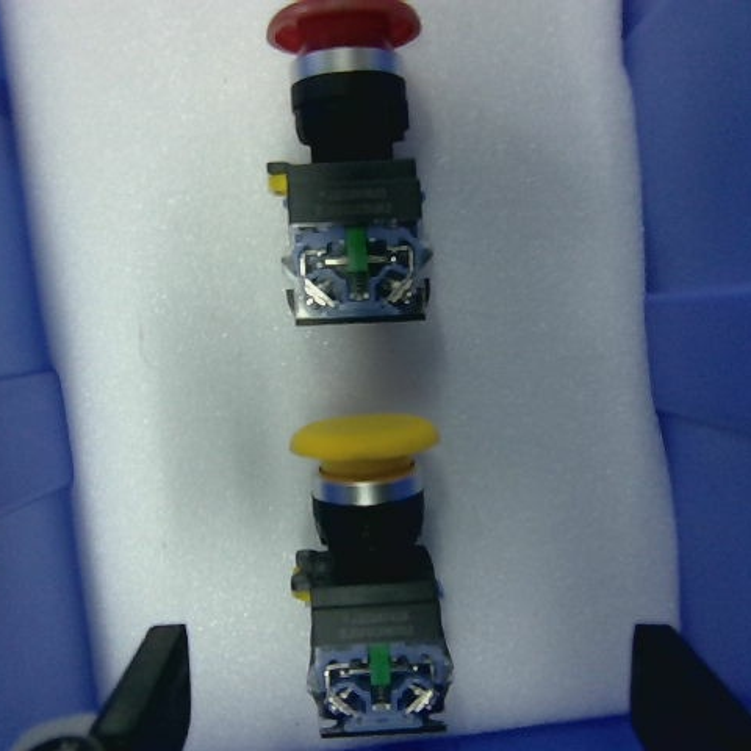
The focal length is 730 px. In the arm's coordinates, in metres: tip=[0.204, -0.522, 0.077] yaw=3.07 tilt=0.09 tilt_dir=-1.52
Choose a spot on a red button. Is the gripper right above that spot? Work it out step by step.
Red button: pixel (310, 24)
Spot straight below the gripper: (412, 606)
Gap right in the picture ≈ -0.021 m
Gap up in the picture ≈ 0.143 m
Picture right, in the arm's axes = (cos(yaw), sin(yaw)) = (cos(3.07), sin(3.07)) = (-0.997, 0.072)
Picture up, in the arm's axes = (-sin(yaw), cos(yaw)) = (-0.072, -0.997)
Move = gap right × picture right + gap up × picture up = -0.021 × (-0.997, 0.072) + 0.143 × (-0.072, -0.997) = (0.011, -0.144) m
Goal = tip + move = (0.204, -0.522) + (0.011, -0.144) = (0.215, -0.666) m
Length of the move = √(0.011² + (-0.144)²) = 0.144 m
Lined up (within 0.02 m)? 0.144 ≥ 0.02, so no
